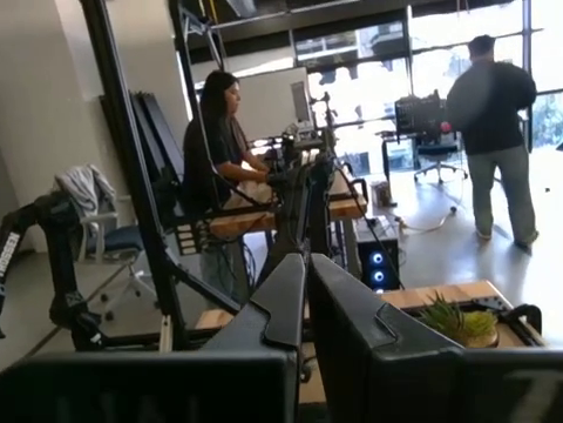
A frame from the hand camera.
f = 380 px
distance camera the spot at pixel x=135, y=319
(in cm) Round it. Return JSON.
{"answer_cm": 298}
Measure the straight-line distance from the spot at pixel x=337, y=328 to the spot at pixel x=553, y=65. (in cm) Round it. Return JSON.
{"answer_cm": 602}
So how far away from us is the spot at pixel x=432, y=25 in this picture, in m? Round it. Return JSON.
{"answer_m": 4.80}
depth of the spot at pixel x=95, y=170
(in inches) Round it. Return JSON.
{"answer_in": 130}
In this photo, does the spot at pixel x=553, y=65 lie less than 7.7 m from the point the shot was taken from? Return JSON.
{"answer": true}
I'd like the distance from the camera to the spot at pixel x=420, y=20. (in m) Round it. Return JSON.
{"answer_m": 4.80}
